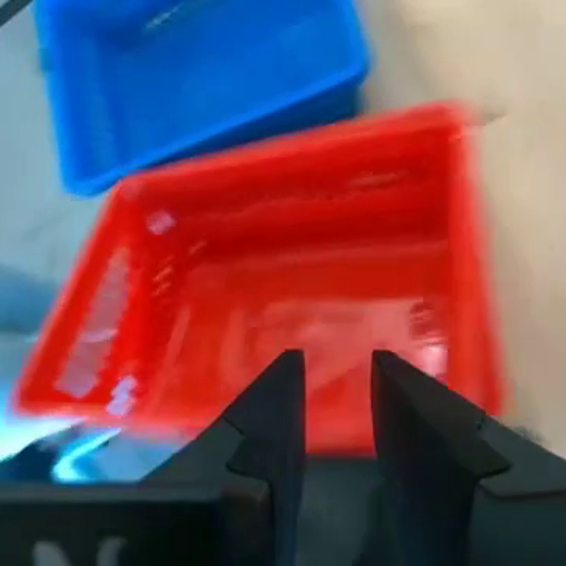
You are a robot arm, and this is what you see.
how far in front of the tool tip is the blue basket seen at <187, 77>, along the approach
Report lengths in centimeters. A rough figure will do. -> Approx. 22 centimeters.
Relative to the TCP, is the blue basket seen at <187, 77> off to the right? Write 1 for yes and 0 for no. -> 0
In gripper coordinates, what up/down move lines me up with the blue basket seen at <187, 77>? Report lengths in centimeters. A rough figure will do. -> 6 centimeters up.
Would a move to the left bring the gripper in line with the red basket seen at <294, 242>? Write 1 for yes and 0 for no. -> 1
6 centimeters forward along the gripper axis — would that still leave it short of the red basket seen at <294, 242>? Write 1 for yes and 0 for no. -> 1
